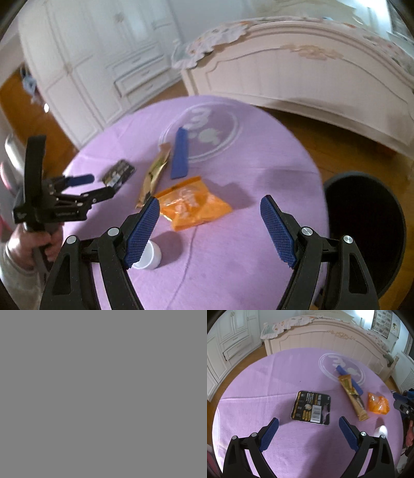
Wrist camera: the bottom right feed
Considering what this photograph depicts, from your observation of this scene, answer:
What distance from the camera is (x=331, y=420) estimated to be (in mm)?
127

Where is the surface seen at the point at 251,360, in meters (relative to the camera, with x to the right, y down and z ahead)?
(-1.232, -0.772, 1.269)

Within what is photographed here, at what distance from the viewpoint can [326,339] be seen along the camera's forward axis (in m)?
0.72

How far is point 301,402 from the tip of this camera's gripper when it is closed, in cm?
3.0

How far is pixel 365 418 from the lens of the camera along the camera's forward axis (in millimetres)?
121

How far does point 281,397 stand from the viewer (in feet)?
0.48

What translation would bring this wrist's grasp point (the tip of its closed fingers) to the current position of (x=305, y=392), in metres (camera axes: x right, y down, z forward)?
(-0.005, -0.042, 0.022)

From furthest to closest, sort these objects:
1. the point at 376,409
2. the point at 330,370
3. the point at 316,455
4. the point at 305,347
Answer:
the point at 305,347
the point at 330,370
the point at 376,409
the point at 316,455

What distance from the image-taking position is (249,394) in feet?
0.47

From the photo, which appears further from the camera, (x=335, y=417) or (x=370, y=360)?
(x=370, y=360)

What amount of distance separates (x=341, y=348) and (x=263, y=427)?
1025 mm

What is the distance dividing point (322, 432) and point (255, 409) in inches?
5.11

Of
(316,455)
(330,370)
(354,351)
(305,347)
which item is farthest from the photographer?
(354,351)

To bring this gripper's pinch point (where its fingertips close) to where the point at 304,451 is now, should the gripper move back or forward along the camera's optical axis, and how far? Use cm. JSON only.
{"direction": "back", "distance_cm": 3.4}

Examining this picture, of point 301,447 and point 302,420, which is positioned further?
point 302,420

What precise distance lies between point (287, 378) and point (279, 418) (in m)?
0.09

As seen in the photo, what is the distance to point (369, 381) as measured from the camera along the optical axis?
0.19 meters

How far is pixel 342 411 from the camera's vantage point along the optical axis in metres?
0.14

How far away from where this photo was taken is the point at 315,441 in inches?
4.21

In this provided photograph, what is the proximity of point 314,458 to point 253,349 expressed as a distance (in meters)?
2.59

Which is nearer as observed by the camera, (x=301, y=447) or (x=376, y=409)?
(x=301, y=447)

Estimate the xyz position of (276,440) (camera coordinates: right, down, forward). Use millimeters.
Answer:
(-50, 68, 103)

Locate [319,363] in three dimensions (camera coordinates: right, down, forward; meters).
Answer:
(0.033, -0.097, 0.215)

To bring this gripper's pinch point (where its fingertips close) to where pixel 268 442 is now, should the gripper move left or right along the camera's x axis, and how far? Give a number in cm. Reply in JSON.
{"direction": "left", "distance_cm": 4.7}

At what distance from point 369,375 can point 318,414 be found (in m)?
0.23

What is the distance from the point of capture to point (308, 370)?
0.642 ft

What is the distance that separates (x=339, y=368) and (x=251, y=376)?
9.70 inches
